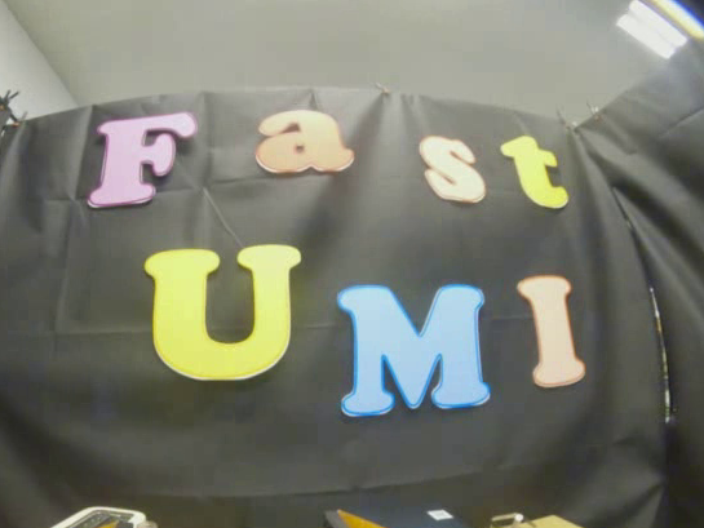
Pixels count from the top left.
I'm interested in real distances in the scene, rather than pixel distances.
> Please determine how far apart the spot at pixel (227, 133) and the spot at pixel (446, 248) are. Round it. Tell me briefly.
It's about 71 cm.
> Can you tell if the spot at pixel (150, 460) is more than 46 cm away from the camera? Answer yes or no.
Yes
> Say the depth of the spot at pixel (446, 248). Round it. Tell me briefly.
It's 105 cm away.
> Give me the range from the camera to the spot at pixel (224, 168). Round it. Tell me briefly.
About 107 cm from the camera.
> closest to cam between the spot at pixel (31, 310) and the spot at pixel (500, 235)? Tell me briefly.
I'd say the spot at pixel (31, 310).
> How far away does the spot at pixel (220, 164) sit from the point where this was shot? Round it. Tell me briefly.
About 108 cm from the camera.
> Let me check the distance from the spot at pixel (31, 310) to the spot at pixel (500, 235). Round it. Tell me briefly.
Just about 124 cm.
